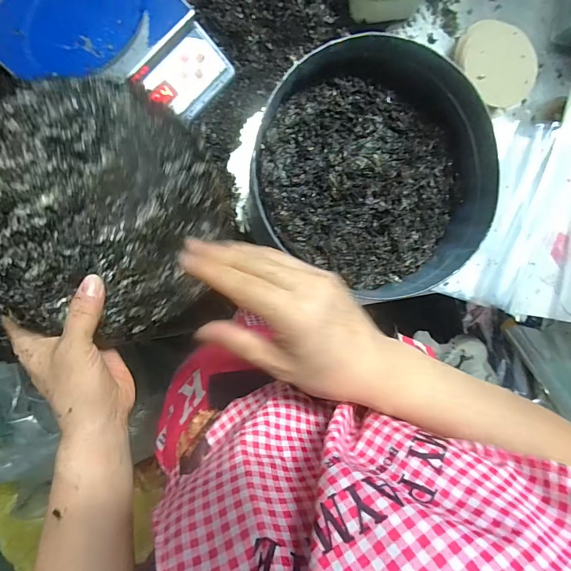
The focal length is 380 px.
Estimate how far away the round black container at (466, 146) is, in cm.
35.4
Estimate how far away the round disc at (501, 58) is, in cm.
75.2
